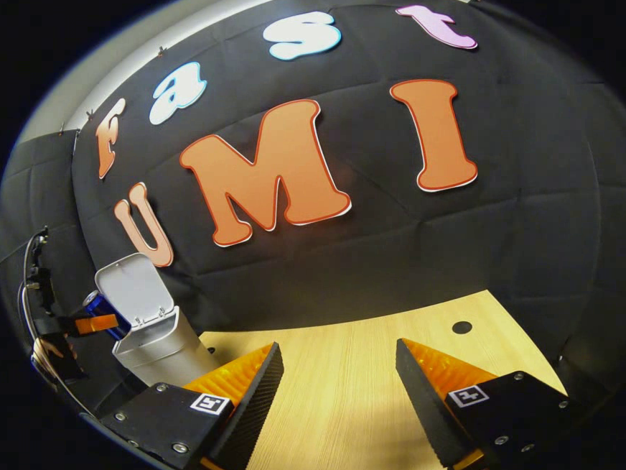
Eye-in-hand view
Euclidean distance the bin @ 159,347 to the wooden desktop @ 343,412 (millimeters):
462
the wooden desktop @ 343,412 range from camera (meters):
0.35
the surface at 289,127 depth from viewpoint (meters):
0.56
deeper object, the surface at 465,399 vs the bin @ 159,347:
bin @ 159,347
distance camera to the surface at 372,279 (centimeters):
66
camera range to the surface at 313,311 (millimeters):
734
